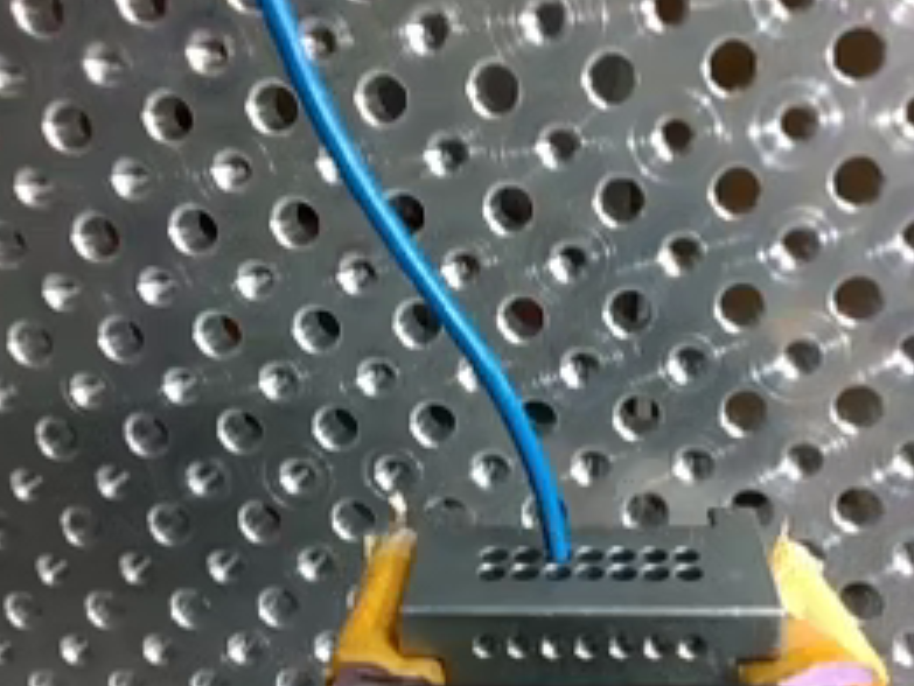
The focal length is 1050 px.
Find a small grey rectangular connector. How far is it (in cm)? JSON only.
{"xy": [656, 610], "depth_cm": 11.9}
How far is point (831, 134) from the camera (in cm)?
17.6
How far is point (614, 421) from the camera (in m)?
0.200
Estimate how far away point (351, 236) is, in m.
0.194
